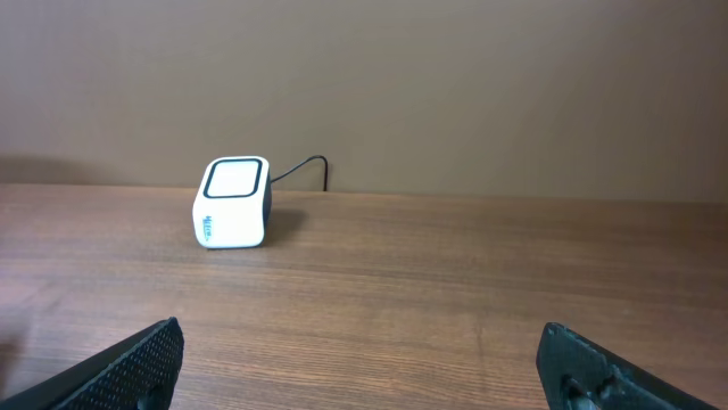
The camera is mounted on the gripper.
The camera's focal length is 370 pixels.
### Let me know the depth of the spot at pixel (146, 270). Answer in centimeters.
44.4 cm

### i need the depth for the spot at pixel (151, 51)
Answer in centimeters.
57.7 cm

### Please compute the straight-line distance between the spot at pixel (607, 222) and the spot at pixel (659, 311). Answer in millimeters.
191 mm

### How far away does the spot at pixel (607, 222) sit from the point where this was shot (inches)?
20.7 in

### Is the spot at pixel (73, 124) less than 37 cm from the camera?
No

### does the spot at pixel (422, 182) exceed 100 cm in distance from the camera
No

